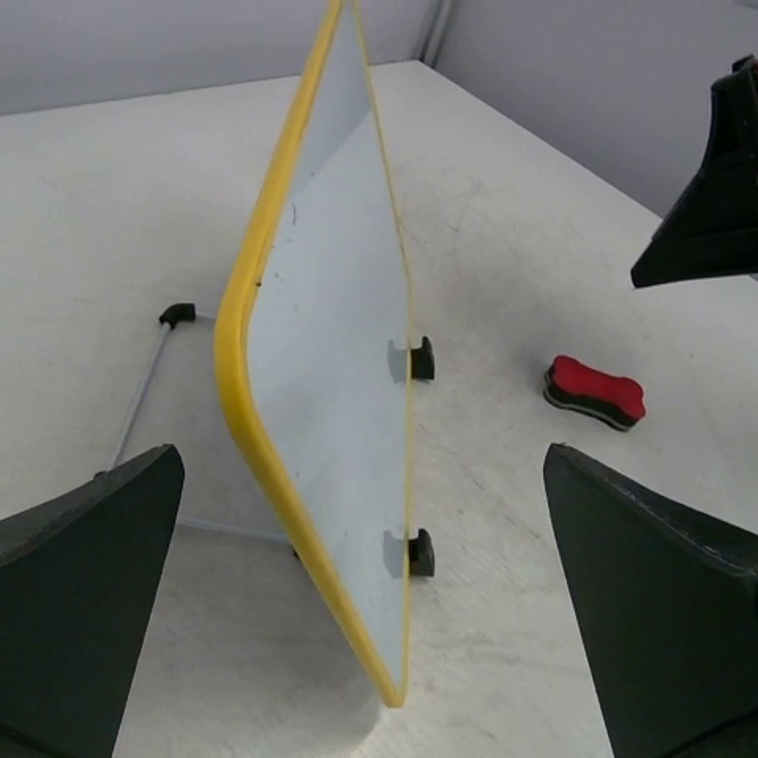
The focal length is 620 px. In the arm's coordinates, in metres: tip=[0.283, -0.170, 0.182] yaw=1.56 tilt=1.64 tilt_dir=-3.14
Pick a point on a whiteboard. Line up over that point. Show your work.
Whiteboard: at (313, 319)
Spot straight below the gripper: (328, 539)
Offset right in the image ≈ -0.015 m
Offset up in the image ≈ 0.056 m
Image right, in the arm's axes = (cos(yaw), sin(yaw)) = (cos(1.56), sin(1.56)) = (0.011, 1.000)
Image up, in the arm's axes = (-sin(yaw), cos(yaw)) = (-1.000, 0.011)
Move = offset right × image right + offset up × image up = -0.015 × (0.011, 1.000) + 0.056 × (-1.000, 0.011) = (-0.056, -0.014) m
Goal = tip + move = (0.283, -0.170) + (-0.056, -0.014) = (0.227, -0.184) m
Length of the move = √((-0.056)² + (-0.014)²) = 0.058 m
Lined up before the move (within 0.02 m)? 0.058 ≥ 0.02, so no
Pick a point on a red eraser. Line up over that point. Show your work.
Red eraser: at (580, 387)
Spot straight below the gripper: (328, 539)
Offset right in the image ≈ 0.198 m
Offset up in the image ≈ 0.213 m
Image right, in the arm's axes = (cos(yaw), sin(yaw)) = (cos(1.56), sin(1.56)) = (0.011, 1.000)
Image up, in the arm's axes = (-sin(yaw), cos(yaw)) = (-1.000, 0.011)
Move = offset right × image right + offset up × image up = 0.198 × (0.011, 1.000) + 0.213 × (-1.000, 0.011) = (-0.211, 0.200) m
Goal = tip + move = (0.283, -0.170) + (-0.211, 0.200) = (0.072, 0.030) m
Length of the move = √((-0.211)² + 0.200²) = 0.291 m
Lined up before the move (within 0.02 m)? 0.291 ≥ 0.02, so no
